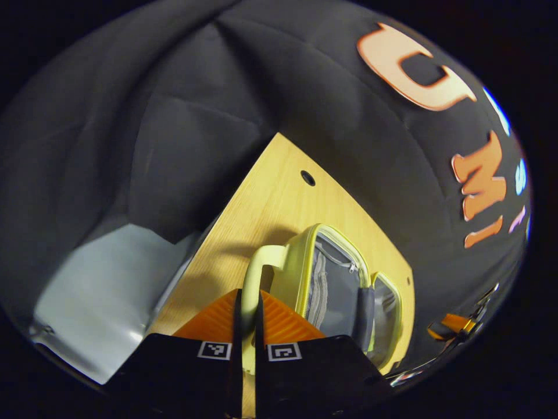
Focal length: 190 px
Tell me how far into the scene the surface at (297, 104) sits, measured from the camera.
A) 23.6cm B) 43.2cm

B

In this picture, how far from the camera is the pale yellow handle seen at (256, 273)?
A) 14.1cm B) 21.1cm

A

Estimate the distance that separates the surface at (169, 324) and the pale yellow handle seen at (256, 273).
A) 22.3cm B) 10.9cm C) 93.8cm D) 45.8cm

B

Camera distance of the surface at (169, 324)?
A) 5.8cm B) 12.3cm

B

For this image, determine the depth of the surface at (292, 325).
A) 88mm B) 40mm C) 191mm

A

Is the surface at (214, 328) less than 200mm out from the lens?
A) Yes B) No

A

